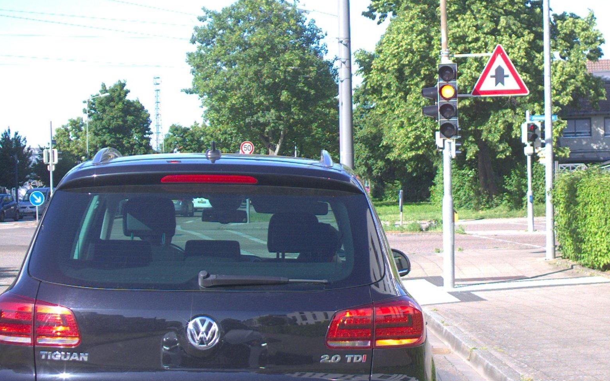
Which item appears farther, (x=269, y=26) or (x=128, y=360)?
(x=269, y=26)

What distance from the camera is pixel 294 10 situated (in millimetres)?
66010

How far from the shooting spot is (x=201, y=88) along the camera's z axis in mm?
70017

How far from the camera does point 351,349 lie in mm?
4715

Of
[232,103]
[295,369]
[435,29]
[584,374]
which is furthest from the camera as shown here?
[232,103]

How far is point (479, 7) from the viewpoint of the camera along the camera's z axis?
50.5m

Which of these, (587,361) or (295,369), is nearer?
(295,369)

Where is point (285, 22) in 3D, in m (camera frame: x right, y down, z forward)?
(-0.97, -8.32, 67.12)

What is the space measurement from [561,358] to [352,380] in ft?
22.6

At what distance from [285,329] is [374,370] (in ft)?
1.23

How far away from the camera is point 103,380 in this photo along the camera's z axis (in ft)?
15.2

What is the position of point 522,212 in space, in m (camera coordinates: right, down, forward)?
(7.95, 0.79, 49.21)

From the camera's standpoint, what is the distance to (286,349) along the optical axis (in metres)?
4.68

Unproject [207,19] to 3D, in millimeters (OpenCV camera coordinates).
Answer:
(-5038, -8731, 69180)

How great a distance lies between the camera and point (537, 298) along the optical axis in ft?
57.6

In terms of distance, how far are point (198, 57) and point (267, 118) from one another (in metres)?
5.47

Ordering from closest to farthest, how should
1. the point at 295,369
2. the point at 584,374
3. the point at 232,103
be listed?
1. the point at 295,369
2. the point at 584,374
3. the point at 232,103

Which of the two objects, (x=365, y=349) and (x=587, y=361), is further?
(x=587, y=361)

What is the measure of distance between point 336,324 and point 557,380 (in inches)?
223

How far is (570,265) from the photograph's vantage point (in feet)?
73.9

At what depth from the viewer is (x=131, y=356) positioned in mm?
4683

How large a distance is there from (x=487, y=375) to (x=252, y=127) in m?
61.6

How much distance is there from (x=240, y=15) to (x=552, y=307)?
5441 cm
